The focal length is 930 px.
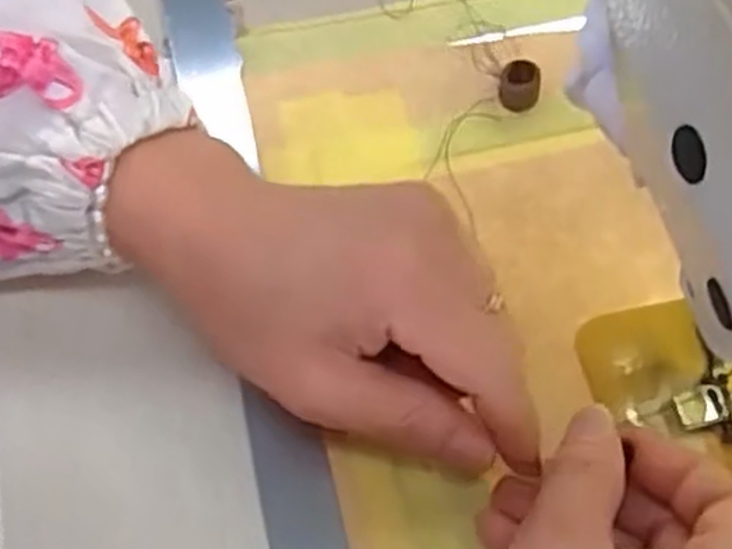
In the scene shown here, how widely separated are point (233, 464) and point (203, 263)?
6.5 cm

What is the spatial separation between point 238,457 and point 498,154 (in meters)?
0.138

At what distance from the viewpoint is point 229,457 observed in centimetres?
28.1

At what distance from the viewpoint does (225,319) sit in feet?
0.834

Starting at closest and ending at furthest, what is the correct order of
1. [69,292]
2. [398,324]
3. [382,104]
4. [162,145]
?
[398,324], [162,145], [69,292], [382,104]

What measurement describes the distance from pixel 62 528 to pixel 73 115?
12.0cm

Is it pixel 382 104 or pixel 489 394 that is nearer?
pixel 489 394

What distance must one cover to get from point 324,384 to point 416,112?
0.124 meters

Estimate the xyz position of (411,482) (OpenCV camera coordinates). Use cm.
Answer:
(1.3, 6.2, 27.8)

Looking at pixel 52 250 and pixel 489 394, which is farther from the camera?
pixel 52 250

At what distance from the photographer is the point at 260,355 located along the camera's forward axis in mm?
253

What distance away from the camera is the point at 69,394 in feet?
0.948

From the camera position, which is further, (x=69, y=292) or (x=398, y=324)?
(x=69, y=292)

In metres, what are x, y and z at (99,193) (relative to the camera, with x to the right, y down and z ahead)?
(-0.076, -0.023, 0.264)

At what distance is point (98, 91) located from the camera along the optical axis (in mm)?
262

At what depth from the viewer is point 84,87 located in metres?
0.259

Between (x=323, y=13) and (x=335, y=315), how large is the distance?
0.156m

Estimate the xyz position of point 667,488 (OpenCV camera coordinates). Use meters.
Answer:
(0.081, 0.058, 0.254)

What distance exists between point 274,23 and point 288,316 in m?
0.147

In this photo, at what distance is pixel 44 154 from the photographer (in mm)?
258

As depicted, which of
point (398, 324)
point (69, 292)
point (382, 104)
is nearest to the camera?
point (398, 324)

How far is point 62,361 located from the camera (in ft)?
0.966

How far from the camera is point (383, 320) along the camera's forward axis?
241 mm
